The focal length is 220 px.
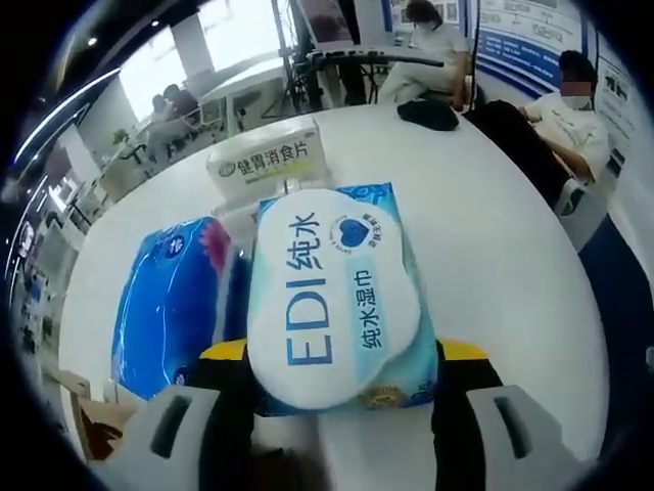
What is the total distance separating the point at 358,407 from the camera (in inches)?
2.65

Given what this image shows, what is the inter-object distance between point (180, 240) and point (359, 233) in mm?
120

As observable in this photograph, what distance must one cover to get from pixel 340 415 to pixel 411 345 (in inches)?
3.03

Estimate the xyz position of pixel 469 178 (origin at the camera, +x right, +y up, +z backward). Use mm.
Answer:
(149, 78, -202)

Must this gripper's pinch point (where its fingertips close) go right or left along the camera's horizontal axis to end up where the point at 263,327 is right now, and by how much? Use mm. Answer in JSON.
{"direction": "left", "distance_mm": 28}

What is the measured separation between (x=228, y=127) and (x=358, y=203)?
6.406 ft

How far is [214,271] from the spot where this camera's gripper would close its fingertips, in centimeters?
8.8

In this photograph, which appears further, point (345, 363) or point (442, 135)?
point (442, 135)

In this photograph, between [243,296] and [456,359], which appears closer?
[456,359]

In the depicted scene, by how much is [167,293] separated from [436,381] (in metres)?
0.151

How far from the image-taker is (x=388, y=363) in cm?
7.2

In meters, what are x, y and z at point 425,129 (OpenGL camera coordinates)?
(0.132, 0.178, -0.271)

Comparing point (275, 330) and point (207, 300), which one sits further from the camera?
point (207, 300)

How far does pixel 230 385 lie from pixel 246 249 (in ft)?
0.457

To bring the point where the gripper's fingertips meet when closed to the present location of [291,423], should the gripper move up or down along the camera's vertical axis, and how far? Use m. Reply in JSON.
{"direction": "down", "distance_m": 0.065}

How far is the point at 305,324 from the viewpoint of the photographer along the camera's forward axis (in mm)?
79

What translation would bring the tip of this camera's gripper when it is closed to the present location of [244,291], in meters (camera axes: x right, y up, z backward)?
(-0.074, 0.015, -0.038)

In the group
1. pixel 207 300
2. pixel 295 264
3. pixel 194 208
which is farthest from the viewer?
pixel 194 208

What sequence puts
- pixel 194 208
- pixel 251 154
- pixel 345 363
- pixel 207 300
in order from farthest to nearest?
pixel 194 208 > pixel 251 154 > pixel 207 300 > pixel 345 363

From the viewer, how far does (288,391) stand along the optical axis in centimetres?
6.5

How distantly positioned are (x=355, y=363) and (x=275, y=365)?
1.19 inches

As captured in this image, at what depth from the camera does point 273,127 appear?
0.630 ft

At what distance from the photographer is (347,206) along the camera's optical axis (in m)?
0.112

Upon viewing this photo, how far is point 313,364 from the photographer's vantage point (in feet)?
0.231

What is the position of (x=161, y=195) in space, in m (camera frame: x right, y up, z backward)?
(-0.323, 0.094, -0.286)

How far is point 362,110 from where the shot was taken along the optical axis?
1.074 feet

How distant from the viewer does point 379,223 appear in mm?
105
